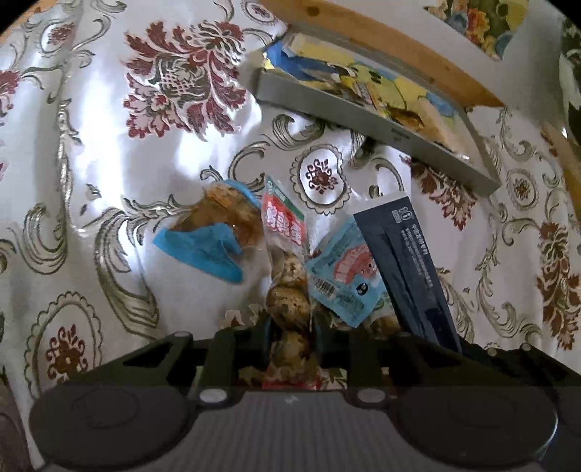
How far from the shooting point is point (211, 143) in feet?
0.767

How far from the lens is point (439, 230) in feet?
0.934

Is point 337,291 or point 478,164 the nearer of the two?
point 337,291

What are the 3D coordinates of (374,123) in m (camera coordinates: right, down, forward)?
(0.091, -0.144, 0.267)

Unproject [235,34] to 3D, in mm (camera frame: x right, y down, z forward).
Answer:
(-70, -265, 242)

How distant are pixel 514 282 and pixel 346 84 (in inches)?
14.24

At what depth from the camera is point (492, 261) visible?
0.300 meters

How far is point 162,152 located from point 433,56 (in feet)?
1.700

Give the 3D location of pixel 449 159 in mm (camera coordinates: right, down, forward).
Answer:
(195, -117, 282)

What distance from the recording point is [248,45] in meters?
0.252

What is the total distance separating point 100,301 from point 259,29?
1.175ft

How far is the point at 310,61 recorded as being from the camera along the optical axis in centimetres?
34.7

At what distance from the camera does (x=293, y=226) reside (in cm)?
17.0

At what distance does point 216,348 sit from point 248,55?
0.315 m

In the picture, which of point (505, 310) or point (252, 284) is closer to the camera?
point (252, 284)

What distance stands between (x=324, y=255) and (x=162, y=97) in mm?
209

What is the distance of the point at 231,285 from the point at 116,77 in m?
0.207

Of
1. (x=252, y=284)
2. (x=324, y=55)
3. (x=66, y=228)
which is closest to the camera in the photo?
(x=66, y=228)

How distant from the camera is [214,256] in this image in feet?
0.606

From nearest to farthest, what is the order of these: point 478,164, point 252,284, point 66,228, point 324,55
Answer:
point 66,228 → point 252,284 → point 478,164 → point 324,55

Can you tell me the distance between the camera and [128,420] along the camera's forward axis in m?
0.043

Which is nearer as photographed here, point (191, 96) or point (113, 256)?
point (113, 256)

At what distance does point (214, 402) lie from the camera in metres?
0.056
